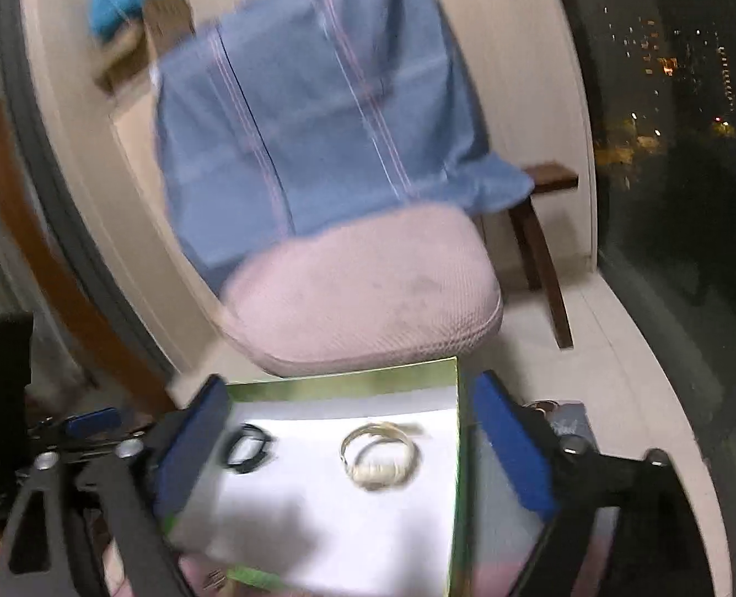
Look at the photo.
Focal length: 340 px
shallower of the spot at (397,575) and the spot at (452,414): the spot at (397,575)
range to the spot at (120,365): 0.303 m
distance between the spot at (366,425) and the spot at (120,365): 0.281 m
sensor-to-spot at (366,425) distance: 0.315 m
